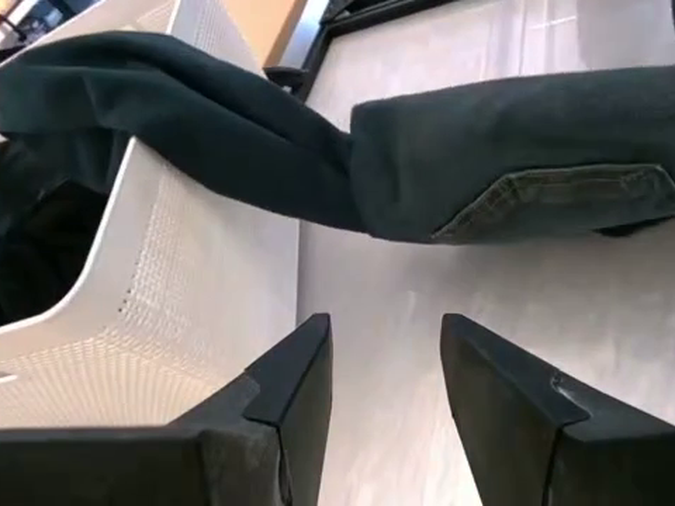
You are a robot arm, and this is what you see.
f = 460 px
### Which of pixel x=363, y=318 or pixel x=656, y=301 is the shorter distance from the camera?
Pixel x=656, y=301.

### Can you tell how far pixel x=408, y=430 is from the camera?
About 32.6cm.

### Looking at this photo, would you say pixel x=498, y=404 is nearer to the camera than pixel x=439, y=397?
Yes.

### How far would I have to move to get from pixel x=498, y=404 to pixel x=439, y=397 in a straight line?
About 27.2cm.

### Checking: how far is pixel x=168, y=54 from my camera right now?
About 25.9cm.

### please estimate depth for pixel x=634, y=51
About 41.4cm.

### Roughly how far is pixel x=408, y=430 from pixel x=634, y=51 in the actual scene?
About 39.5cm.

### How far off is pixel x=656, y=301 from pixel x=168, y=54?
About 33.9cm.

